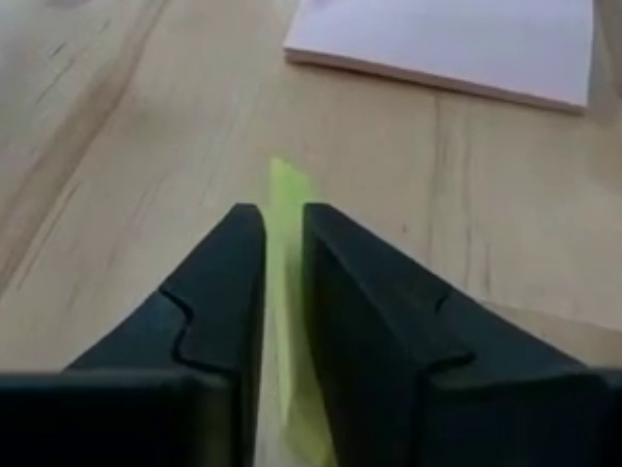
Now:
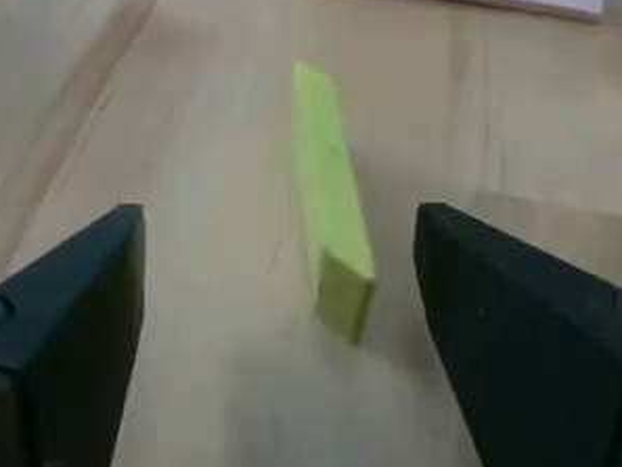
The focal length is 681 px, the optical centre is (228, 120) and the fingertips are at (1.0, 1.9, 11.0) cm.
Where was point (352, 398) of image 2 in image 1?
out of view
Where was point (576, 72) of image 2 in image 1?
[562, 167]
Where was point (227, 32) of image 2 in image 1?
[204, 114]
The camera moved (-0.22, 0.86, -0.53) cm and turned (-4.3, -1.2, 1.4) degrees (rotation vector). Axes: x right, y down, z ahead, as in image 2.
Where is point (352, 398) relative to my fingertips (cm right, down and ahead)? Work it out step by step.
In image 1: out of view, so can't triangulate
Estimated depth ≈ 10.8 cm
Right of the camera = (x − centre x) × depth ÷ focal length = (352 − 228) × 10.8 ÷ 681 = 2.0 cm
Down from the camera = (y − centre y) × depth ÷ focal length = (398 − 120) × 10.8 ÷ 681 = 4.4 cm
From the fingertips = (right, down, depth) − fingertips = (2.0, 4.4, 10.8) − (1.0, 1.9, 11.0) = (1.0, 2.5, -0.2) cm
Between the fingers? no
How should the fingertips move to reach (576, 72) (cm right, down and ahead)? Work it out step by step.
In image 1: (562, 167)
Lens distortion: small
With the camera's turn undone = (562, 167) rotated by (4.3, 1.2, -1.4) degrees = (580, 108)
Parallax in y = 108 − 72 = 36 px
Pixels from centre = 108 − 120 = -12 px
Depth = (focal length × move down − pixels from centre × move ahead) ÷ parallax = (681 × 0.86 − (-12) × (-0.53)) ÷ 36 = (585.66 − 6.36) ÷ 36 = 579.3 ÷ 36 = 16.1 cm
Right of the camera = (x − centre x) × depth ÷ focal length = (576 − 228) × 16.1 ÷ 681 = 8.2 cm
Down from the camera = (y − centre y) × depth ÷ focal length = (72 − 120) × 16.1 ÷ 681 = -1.1 cm
From the fingertips = (right, down, depth) − fingertips = (8.2, -1.1, 16.1) − (1.0, 1.9, 11.0) = (7.2, -3.0, 5.1) cm
Between the fingers? no
